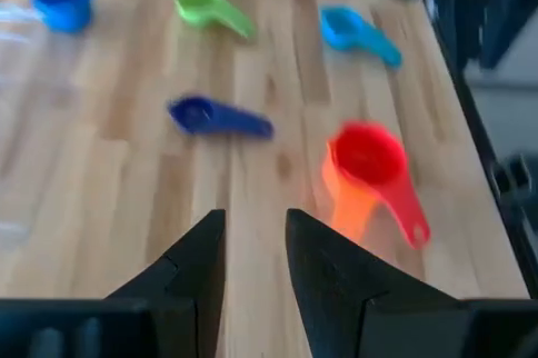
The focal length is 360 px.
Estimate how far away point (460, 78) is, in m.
0.531
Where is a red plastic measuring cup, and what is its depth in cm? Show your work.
Location: (366, 176)
Edges: (334, 201), (409, 177)
Span in the image = sqrt((409 - 334)^2 + (201 - 177)^2) = 79 px
Actual span ≈ 8.4 cm
Distance = focal length * actual span / span in the image = 360 * 8.4 / 79 = 38.3 cm
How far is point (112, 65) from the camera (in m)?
0.516
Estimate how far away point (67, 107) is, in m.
0.476
